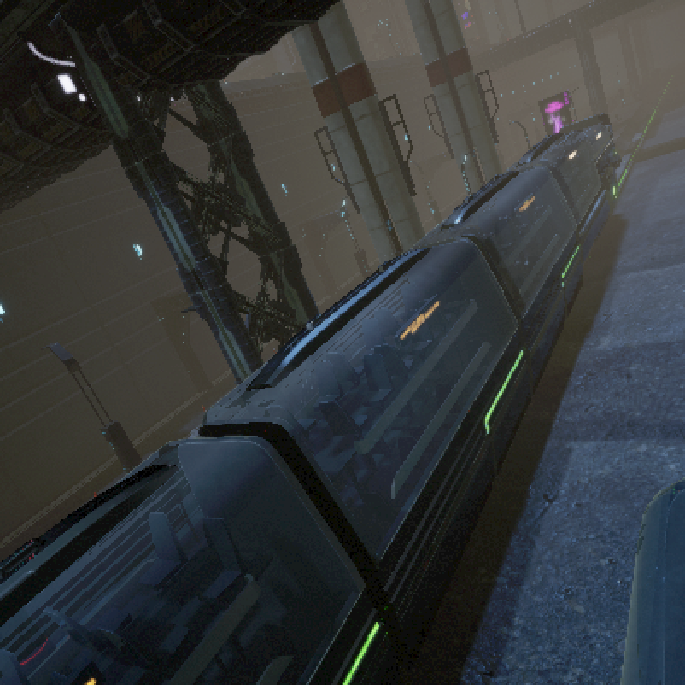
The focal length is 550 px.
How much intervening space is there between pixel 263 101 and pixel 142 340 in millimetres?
18063

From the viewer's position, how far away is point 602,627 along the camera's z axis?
913 cm

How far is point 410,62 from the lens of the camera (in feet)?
169

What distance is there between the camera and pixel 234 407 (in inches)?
917

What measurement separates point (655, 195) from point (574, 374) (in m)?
21.0

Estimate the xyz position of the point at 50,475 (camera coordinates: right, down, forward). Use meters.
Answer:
(-11.22, 5.13, 21.98)

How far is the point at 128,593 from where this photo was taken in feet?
25.3

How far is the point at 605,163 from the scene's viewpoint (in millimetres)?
26378

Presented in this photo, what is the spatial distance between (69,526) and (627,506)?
1045cm

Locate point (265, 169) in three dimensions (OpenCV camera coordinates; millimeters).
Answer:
(-4540, -10437, 33203)

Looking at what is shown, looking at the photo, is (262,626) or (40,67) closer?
(262,626)

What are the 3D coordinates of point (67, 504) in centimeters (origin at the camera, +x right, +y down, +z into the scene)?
(-1006, 596, 2089)

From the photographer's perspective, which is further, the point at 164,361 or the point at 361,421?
the point at 164,361

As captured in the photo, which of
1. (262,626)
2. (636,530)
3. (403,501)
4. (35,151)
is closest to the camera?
(262,626)

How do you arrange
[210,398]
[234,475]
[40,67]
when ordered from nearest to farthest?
[234,475]
[40,67]
[210,398]

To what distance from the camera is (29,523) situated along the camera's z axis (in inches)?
815

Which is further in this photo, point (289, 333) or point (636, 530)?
point (289, 333)

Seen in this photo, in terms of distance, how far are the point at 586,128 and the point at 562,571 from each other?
26193mm

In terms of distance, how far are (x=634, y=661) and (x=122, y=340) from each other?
2232 cm

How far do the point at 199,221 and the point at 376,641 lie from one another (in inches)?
382

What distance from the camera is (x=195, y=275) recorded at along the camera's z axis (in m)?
12.6

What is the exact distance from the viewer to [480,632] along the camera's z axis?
32.9 ft

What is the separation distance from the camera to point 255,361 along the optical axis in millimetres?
12964
